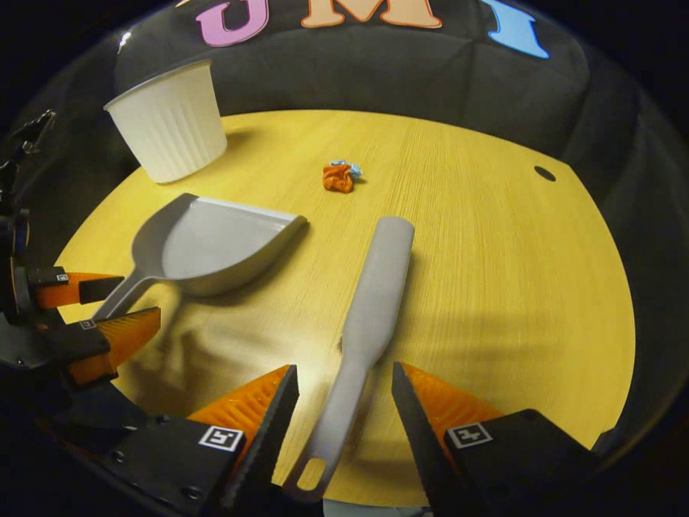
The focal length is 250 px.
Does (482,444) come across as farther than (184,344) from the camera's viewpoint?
No

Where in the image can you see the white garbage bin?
(170, 127)

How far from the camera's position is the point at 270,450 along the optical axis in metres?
0.072

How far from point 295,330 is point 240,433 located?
0.505 ft

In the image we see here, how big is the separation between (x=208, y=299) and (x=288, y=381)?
0.167 metres

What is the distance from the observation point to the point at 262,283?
24.7cm

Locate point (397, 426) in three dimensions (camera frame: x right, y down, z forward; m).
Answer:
(0.044, 0.151, 0.159)

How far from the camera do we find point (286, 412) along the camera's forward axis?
10.4 cm

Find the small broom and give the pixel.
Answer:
[367,300]

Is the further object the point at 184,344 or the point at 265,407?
the point at 184,344

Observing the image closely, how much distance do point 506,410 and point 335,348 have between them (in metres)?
0.177

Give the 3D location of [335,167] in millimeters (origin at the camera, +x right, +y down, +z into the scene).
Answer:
(-11, -140, 326)

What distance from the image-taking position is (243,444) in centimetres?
6.1

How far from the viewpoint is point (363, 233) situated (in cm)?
28.5

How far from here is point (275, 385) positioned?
112mm

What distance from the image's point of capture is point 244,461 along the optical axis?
52mm

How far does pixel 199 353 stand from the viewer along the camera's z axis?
0.200 m

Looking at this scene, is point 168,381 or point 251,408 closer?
point 251,408
